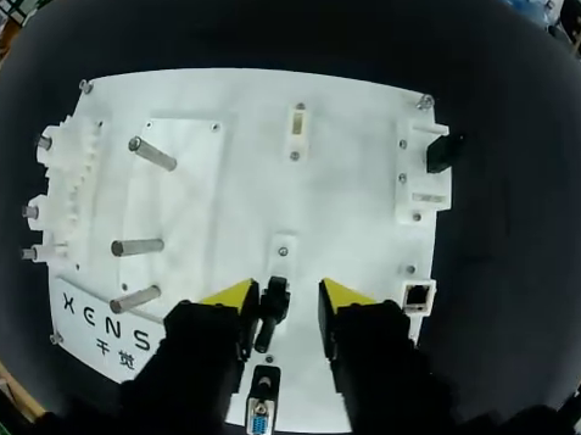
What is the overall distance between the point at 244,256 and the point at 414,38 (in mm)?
215

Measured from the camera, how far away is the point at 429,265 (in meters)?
0.141

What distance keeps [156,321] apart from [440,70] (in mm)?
281

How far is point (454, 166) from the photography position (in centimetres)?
15.2

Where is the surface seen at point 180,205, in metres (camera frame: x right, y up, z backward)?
(-0.066, 0.006, -0.145)

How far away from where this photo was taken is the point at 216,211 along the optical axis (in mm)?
147

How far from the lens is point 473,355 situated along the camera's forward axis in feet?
0.471

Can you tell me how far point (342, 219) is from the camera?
0.479 feet

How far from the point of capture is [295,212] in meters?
0.147

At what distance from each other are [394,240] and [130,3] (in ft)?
1.151

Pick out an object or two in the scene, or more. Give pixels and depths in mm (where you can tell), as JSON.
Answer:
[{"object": "slim black connector", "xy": [273, 307]}, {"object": "small square socket", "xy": [418, 297], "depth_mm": 128}, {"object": "blue-faced multi-pin plug", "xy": [258, 417]}, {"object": "black block", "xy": [445, 150], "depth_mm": 104}]

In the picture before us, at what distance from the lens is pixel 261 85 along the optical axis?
0.501 ft

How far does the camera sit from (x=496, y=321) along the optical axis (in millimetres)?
144

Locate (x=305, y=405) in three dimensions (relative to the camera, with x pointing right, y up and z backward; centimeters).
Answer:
(0.8, -12.8, -14.1)

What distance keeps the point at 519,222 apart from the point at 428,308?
117 mm
